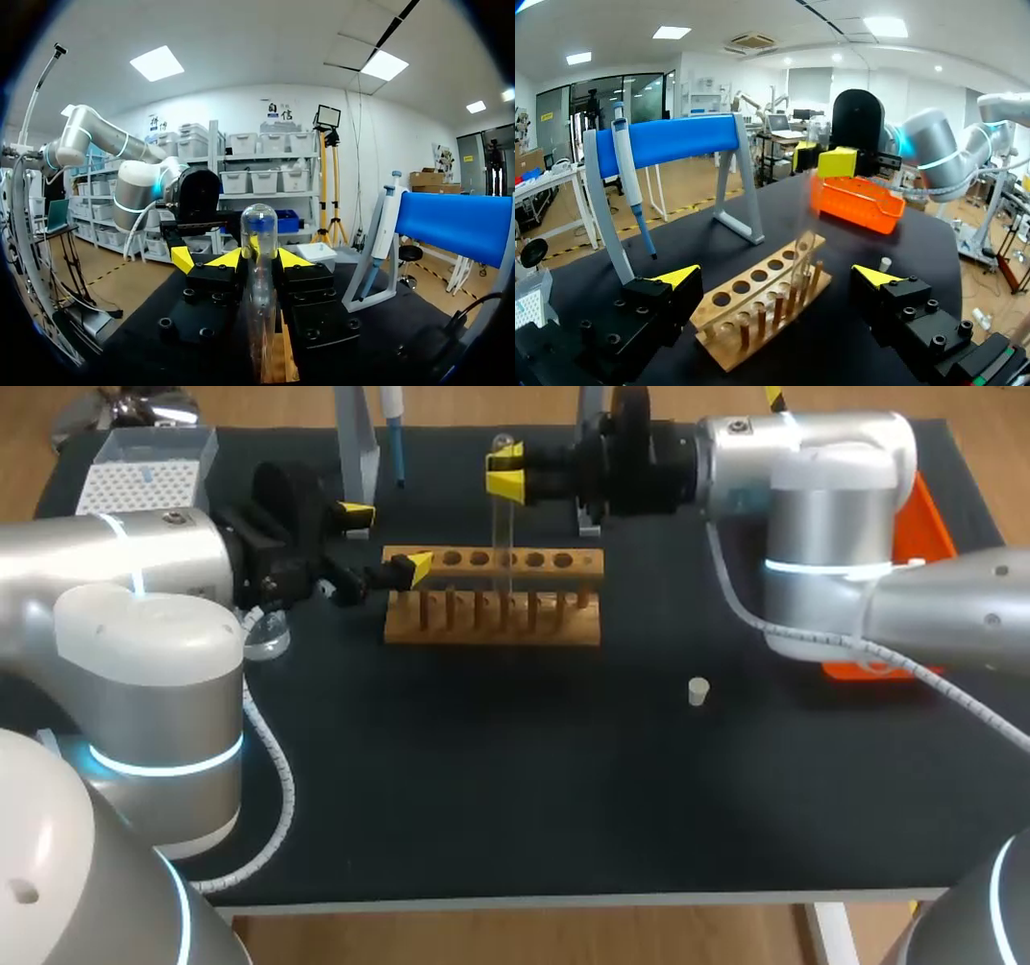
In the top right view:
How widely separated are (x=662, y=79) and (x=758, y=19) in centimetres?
362.2

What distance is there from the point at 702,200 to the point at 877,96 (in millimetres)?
4660

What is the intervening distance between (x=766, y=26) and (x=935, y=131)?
11.891 ft

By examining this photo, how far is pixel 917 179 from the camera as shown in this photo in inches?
123.14

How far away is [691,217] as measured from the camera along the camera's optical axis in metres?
0.52

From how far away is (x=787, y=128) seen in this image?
2.53 metres

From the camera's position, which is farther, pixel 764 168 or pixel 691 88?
pixel 691 88

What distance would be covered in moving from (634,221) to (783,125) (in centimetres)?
208.7

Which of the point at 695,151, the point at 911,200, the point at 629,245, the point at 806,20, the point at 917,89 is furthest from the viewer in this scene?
the point at 917,89

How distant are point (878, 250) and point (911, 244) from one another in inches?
4.58

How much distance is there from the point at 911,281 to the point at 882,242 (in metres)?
0.46

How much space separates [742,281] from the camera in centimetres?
23.5

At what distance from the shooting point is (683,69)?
3.73m

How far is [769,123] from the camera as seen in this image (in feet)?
7.53

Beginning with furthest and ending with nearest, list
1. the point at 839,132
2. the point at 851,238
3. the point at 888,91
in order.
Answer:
1. the point at 888,91
2. the point at 851,238
3. the point at 839,132

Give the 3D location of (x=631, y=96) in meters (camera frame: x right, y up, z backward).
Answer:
(-3.786, 2.582, -4.025)

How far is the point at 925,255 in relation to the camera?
39.2 cm

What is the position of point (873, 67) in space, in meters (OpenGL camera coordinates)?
(2.510, 3.167, -3.975)

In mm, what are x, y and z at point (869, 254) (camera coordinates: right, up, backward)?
(221, -141, -412)

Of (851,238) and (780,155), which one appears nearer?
(851,238)

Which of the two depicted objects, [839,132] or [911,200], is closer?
[839,132]

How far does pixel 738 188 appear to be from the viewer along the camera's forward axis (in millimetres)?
2711

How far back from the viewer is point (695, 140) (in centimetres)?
32.0
